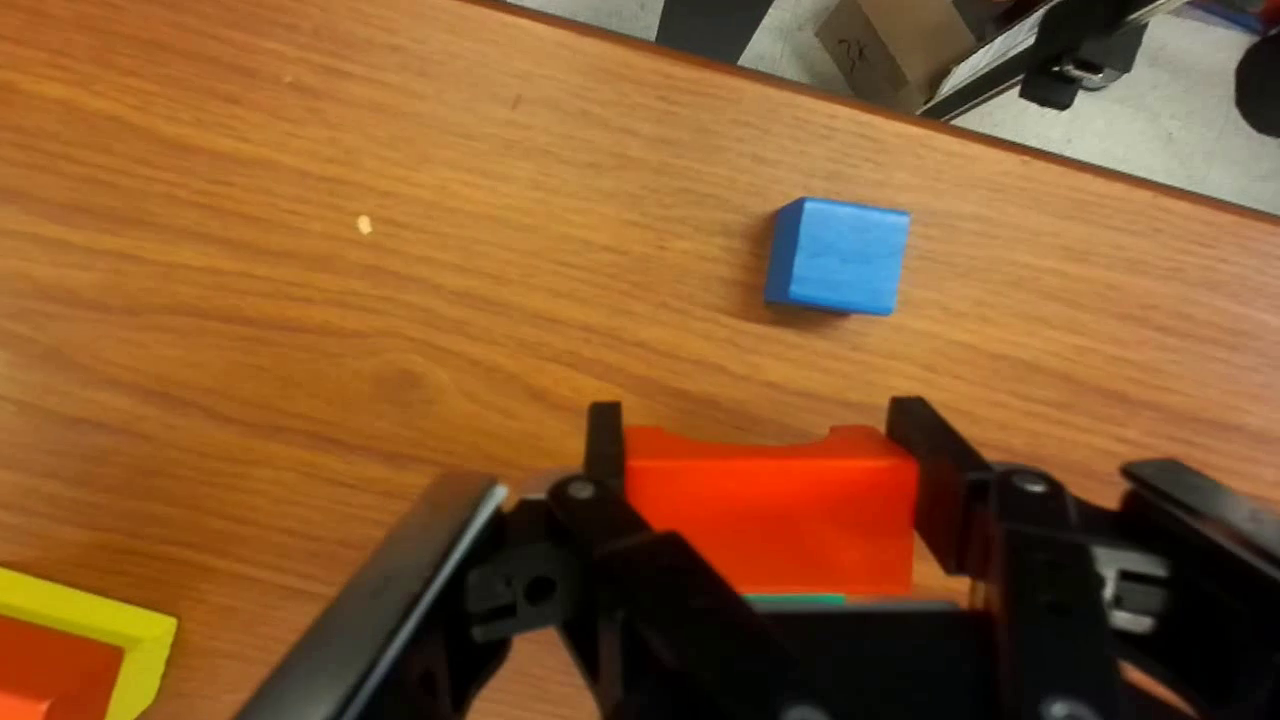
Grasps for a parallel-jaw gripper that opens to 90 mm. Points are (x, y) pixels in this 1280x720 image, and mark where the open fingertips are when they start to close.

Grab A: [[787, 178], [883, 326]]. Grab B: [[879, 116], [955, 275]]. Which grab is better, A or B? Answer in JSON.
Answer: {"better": "A", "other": "slips"}

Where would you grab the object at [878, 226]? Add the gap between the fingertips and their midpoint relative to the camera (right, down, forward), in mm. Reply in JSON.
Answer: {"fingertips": [[738, 247], [906, 274]], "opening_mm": 55, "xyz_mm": [58, -32, 234]}

